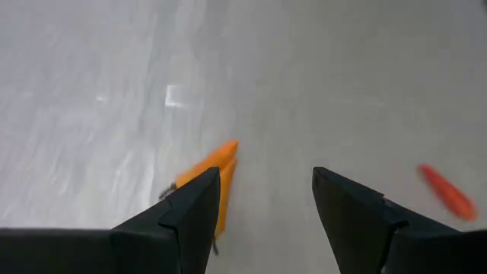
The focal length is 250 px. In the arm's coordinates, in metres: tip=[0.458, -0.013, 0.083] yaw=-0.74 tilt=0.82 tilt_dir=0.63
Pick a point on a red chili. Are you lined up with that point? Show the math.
Red chili: pixel (447, 192)
Where the gripper would land if it went straight down: (237, 211)
Error right in the image: about 0.179 m
Error up in the image: about 0.019 m
Image right, in the arm's axes = (cos(yaw), sin(yaw)) = (cos(-0.74), sin(-0.74)) = (0.738, -0.674)
Image up, in the arm's axes = (-sin(yaw), cos(yaw)) = (0.674, 0.738)
Move = error right * image right + error up * image up = 0.179 * (0.738, -0.674) + 0.019 * (0.674, 0.738) = (0.145, -0.107) m
Target = tip + move = (0.458, -0.013) + (0.145, -0.107) = (0.603, -0.120) m
Distance to move = sqrt(0.145^2 + (-0.107)^2) = 0.180 m
Lined up (within 0.02 m)? 0.180 >= 0.02, so no
